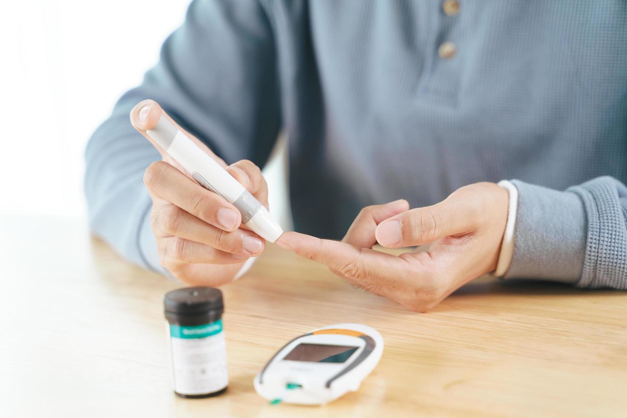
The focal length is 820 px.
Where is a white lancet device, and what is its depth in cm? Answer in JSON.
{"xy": [215, 178], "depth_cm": 51.8}
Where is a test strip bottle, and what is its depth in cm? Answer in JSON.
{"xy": [196, 341], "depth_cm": 43.2}
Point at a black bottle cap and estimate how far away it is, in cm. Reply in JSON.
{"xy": [193, 300], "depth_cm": 43.0}
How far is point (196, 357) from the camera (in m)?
0.435
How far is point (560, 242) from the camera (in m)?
0.562
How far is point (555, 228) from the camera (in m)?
0.564
